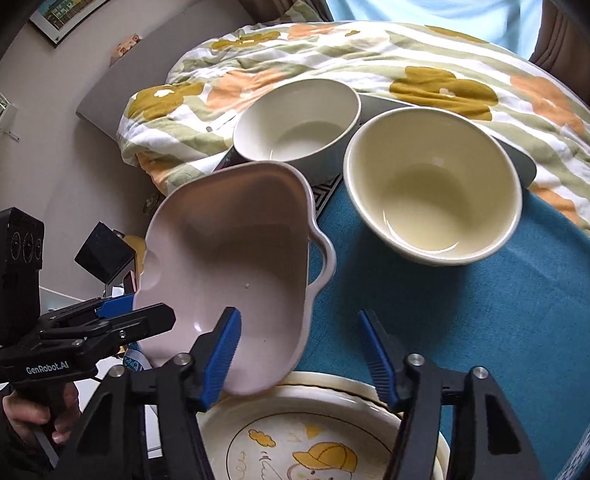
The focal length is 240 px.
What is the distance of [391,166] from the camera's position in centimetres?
15.2

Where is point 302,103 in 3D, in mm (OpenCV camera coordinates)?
(7, -130, 198)

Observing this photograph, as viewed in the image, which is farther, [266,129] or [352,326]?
[266,129]

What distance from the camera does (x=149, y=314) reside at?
0.409 ft

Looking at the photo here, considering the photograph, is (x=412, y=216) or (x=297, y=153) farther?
(x=297, y=153)

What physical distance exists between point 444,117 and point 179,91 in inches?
32.68

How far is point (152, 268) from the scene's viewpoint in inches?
7.07

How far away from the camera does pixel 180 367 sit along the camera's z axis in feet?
0.220

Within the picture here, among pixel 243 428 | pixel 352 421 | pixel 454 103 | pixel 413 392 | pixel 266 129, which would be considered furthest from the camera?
pixel 454 103

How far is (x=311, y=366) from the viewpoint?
147 millimetres

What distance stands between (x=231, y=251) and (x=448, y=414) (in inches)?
8.44

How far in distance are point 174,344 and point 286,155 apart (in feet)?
0.647

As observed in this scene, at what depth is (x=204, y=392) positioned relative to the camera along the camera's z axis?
2.40 inches

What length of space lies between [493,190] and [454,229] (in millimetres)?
41

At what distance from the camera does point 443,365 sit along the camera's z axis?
0.116m

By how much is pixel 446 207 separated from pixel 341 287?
9.6 cm

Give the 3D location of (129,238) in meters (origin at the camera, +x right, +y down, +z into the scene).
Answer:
(-0.686, -0.017, 0.806)

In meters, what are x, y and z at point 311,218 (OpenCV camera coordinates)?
(0.009, -0.011, 0.123)

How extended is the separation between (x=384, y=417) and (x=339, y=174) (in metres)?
0.182

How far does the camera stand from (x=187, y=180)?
0.517 meters

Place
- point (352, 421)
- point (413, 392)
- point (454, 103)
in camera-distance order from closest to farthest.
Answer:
point (413, 392) < point (352, 421) < point (454, 103)

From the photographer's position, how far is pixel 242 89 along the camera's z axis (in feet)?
2.121

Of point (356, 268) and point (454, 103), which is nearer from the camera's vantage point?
point (356, 268)
